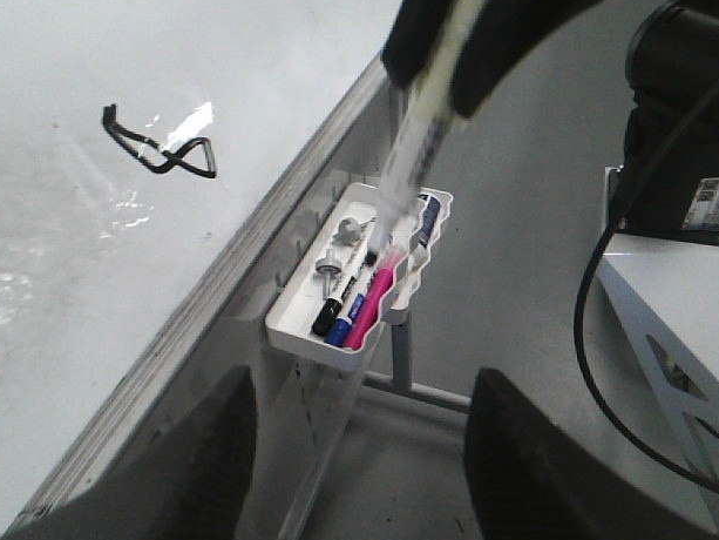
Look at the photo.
Question: How far away from the viewer does the point at 651,333 sit?
[A] 29.0in [B] 17.2in [C] 49.0in
Answer: B

Question: How much deeper does the point at 85,103 sit in the image than the point at 545,521?
[A] 3.9in [B] 8.3in [C] 37.9in [D] 17.7in
Answer: B

Question: Find the depth of the point at 201,276.
[A] 19.4in [B] 30.9in [C] 49.3in [D] 12.2in
Answer: D

Question: Work out how much farther the point at 14,263 lies from the camera than the point at 215,409 does.
[A] 3.1in [B] 12.1in [C] 6.1in [D] 23.8in
Answer: C

Question: Looking at this photo, what's the depth of the point at 644,46?
[A] 15.1in [B] 8.5in
Answer: A

Question: Determine the distance from the point at 201,276 to the point at 545,521.
[A] 4.1in [B] 10.1in [C] 6.4in
Answer: B

Question: Straight-line distance, the point at 85,103 to the point at 644,46?
[A] 13.7in [B] 25.9in
Answer: A

